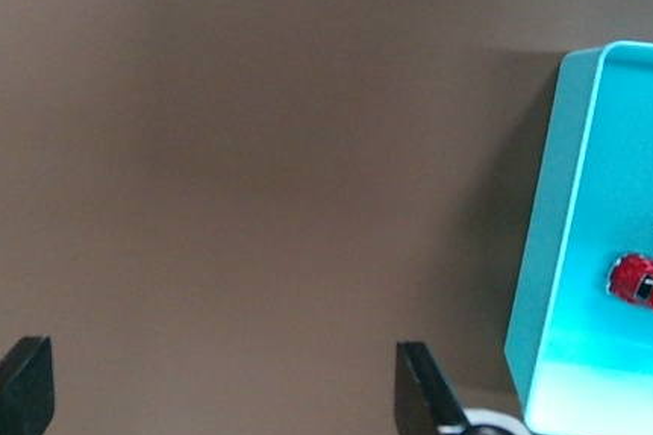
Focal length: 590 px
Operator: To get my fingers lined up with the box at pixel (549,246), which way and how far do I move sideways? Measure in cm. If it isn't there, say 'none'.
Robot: Right 24.2 centimetres
